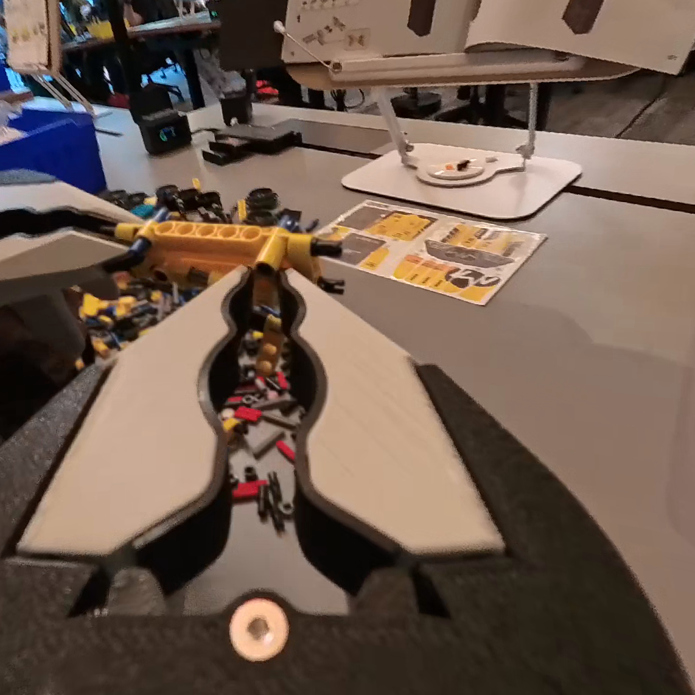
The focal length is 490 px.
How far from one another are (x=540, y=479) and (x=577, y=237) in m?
0.424

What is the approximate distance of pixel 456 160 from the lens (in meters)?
0.586

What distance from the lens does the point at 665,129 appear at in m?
2.717

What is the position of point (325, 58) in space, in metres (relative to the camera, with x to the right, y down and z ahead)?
(-0.026, -0.285, 0.467)

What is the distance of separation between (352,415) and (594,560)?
3.8cm

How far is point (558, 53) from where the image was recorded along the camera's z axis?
0.396 m

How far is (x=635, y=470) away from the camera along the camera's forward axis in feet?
0.888

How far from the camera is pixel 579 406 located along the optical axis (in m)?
0.303

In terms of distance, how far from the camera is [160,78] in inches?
174.82

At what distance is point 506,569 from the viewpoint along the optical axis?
68mm

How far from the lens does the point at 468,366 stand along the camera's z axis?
13.08 inches

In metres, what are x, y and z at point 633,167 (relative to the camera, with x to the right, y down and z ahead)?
(0.293, -0.193, 0.563)

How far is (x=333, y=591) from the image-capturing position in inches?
8.78

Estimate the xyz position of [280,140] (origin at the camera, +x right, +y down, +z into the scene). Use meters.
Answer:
(-0.106, -0.308, 0.704)
